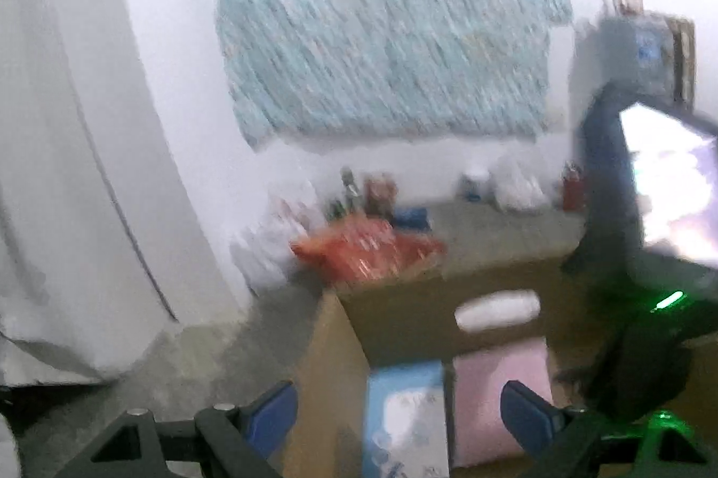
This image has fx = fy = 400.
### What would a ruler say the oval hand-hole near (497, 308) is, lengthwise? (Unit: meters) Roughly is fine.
0.08

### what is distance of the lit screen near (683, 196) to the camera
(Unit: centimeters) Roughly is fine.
13

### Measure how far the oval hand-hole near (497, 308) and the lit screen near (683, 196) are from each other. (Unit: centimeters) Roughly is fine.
23

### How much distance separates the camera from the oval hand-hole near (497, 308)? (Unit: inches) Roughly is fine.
14

